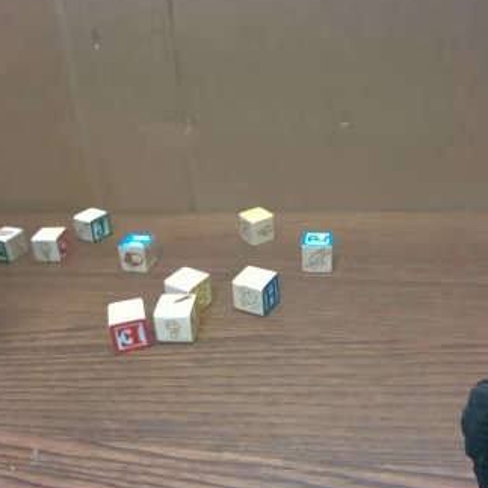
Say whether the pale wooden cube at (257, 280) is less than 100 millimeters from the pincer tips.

No.

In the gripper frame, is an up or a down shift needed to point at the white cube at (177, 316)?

Down.

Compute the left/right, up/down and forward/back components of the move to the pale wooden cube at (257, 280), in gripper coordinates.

Right 21 millimeters, down 154 millimeters, forward 302 millimeters.

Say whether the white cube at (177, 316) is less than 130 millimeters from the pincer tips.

No.

